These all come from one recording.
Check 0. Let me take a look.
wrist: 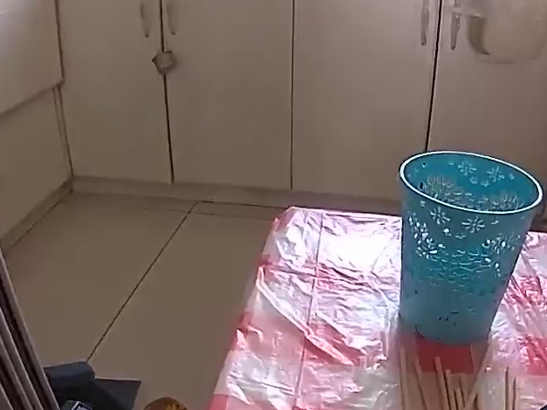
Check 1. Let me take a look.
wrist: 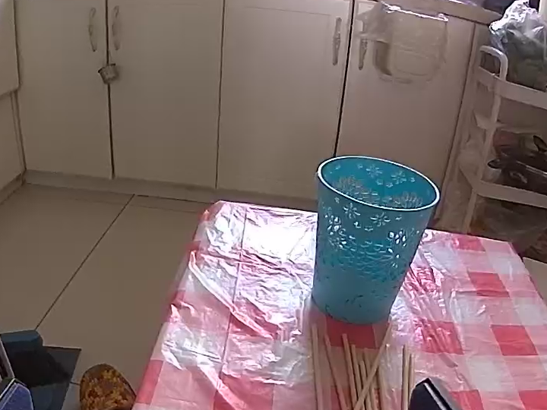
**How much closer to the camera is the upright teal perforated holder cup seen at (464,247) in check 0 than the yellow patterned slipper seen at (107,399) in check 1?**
36.3 cm

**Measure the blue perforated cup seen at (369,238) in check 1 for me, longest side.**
19.6 cm

